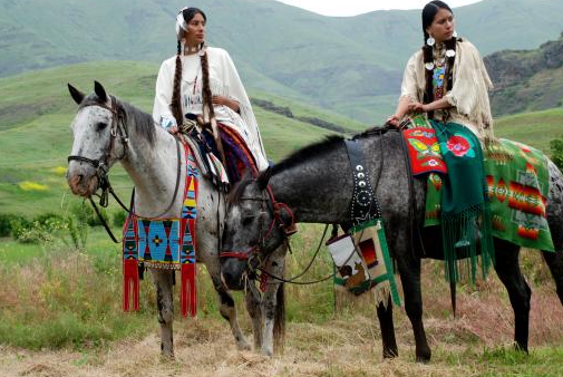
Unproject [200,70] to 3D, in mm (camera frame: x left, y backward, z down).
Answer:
(754, -6851, -1090)

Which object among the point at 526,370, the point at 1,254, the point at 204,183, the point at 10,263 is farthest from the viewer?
the point at 1,254

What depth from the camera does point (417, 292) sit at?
5613 millimetres

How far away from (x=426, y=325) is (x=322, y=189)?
299 centimetres

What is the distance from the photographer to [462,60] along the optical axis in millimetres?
5821

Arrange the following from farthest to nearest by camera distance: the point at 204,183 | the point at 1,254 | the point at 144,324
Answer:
the point at 1,254 > the point at 144,324 > the point at 204,183

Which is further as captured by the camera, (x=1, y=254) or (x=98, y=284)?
(x=1, y=254)

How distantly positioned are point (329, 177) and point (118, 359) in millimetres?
2821

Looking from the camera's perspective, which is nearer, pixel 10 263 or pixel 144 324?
pixel 144 324

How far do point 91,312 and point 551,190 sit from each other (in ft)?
18.0

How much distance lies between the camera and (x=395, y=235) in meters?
5.55

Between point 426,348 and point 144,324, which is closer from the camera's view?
point 426,348

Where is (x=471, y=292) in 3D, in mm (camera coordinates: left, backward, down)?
(-2360, -9114, 1298)

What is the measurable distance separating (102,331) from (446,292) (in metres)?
4.16

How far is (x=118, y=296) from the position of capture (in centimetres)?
929

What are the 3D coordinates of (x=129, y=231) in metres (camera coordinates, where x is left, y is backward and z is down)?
(1.30, -6.33, 0.37)

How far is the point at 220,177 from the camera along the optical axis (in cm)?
636

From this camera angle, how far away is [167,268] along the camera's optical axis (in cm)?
612

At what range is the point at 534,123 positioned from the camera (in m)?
48.1

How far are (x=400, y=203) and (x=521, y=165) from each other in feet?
3.88

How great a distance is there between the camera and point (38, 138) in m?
60.4

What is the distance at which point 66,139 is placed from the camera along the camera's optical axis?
6167 cm

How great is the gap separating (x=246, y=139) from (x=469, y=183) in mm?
2150
